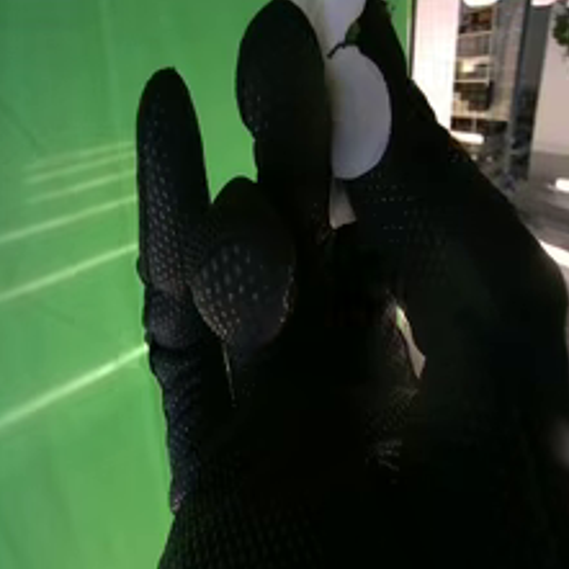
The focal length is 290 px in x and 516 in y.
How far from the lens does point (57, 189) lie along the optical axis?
576mm

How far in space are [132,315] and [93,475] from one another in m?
0.230

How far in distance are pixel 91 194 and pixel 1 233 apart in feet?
0.485

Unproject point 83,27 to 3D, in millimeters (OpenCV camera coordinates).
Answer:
(-388, -280, 558)

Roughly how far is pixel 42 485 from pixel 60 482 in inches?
1.22

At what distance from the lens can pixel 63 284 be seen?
600 mm

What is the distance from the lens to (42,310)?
0.588 meters

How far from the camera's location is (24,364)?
1.919 ft

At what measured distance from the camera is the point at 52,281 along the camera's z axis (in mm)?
590

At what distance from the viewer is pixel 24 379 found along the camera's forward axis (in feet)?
1.931

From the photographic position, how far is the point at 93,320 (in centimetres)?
64.1

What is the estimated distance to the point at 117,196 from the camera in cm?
63.1

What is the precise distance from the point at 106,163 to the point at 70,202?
81mm

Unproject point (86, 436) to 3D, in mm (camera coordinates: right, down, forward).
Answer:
(-453, 196, 663)
